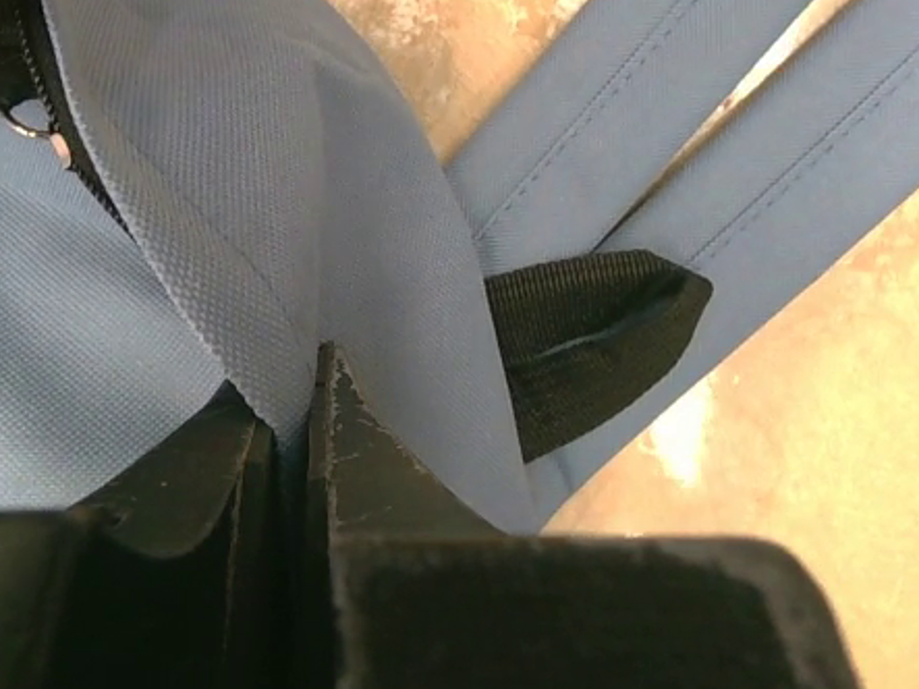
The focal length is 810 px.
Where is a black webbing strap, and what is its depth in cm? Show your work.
Location: (596, 326)
Edge pixels: (591, 255), (625, 407)
Size in pixels = sqrt((625 - 591)^2 + (407 - 255)^2) = 156 px
Actual size: about 4.3 cm
Depth = focal length * actual size / size in pixels = 810 * 4.3 / 156 = 22.3 cm
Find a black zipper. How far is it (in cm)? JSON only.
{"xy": [30, 13], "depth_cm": 11.9}
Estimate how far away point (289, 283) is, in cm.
13.2
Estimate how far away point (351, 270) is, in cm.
17.3
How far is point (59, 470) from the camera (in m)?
0.153
